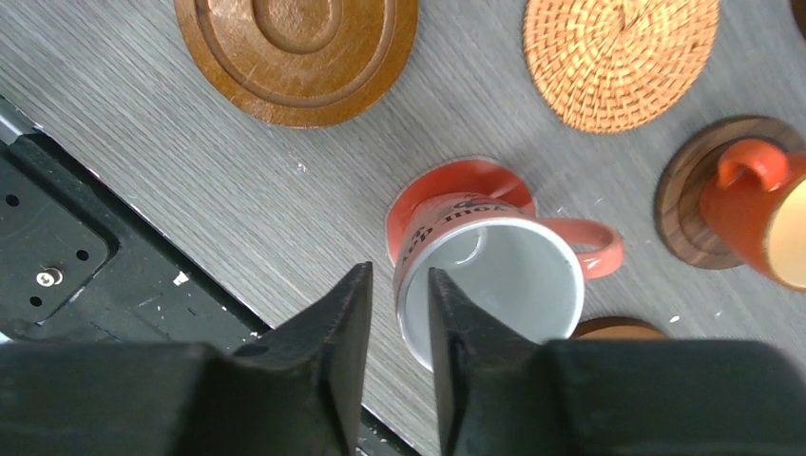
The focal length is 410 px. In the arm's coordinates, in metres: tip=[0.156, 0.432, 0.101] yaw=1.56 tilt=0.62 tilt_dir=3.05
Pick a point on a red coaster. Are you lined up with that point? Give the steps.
Red coaster: pixel (474, 176)
Where the gripper would land, going straight down: (396, 275)
Offset right in the picture ≈ 0.045 m
Offset up in the picture ≈ 0.025 m
Picture right, in the arm's axes = (cos(yaw), sin(yaw)) = (cos(1.56), sin(1.56)) = (0.011, 1.000)
Picture up, in the arm's axes = (-sin(yaw), cos(yaw)) = (-1.000, 0.011)
Move = offset right × picture right + offset up × picture up = 0.045 × (0.011, 1.000) + 0.025 × (-1.000, 0.011) = (-0.025, 0.045) m
New position = tip + move = (0.156, 0.432) + (-0.025, 0.045) = (0.131, 0.477) m
Length of the move = √((-0.025)² + 0.045²) = 0.051 m
Lined up (within 0.02 m)? 0.051 ≥ 0.02, so no
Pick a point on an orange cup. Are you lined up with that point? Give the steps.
Orange cup: pixel (754, 194)
Where the gripper would land, going straight down: (396, 275)
Offset right in the picture ≈ 0.166 m
Offset up in the picture ≈ 0.023 m
Picture right, in the arm's axes = (cos(yaw), sin(yaw)) = (cos(1.56), sin(1.56)) = (0.011, 1.000)
Picture up, in the arm's axes = (-sin(yaw), cos(yaw)) = (-1.000, 0.011)
Move = offset right × picture right + offset up × picture up = 0.166 × (0.011, 1.000) + 0.023 × (-1.000, 0.011) = (-0.021, 0.166) m
New position = tip + move = (0.156, 0.432) + (-0.021, 0.166) = (0.135, 0.598) m
Length of the move = √((-0.021)² + 0.166²) = 0.167 m
Lined up (within 0.02 m)? 0.167 ≥ 0.02, so no
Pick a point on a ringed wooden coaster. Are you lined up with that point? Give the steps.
Ringed wooden coaster: pixel (303, 59)
Where the gripper would land, going straight down: (396, 275)
Offset right in the picture ≈ -0.042 m
Offset up in the picture ≈ 0.083 m
Picture right, in the arm's axes = (cos(yaw), sin(yaw)) = (cos(1.56), sin(1.56)) = (0.011, 1.000)
Picture up, in the arm's axes = (-sin(yaw), cos(yaw)) = (-1.000, 0.011)
Move = offset right × picture right + offset up × picture up = -0.042 × (0.011, 1.000) + 0.083 × (-1.000, 0.011) = (-0.083, -0.041) m
New position = tip + move = (0.156, 0.432) + (-0.083, -0.041) = (0.073, 0.391) m
Length of the move = √((-0.083)² + (-0.041)²) = 0.093 m
Lined up (within 0.02 m)? 0.093 ≥ 0.02, so no
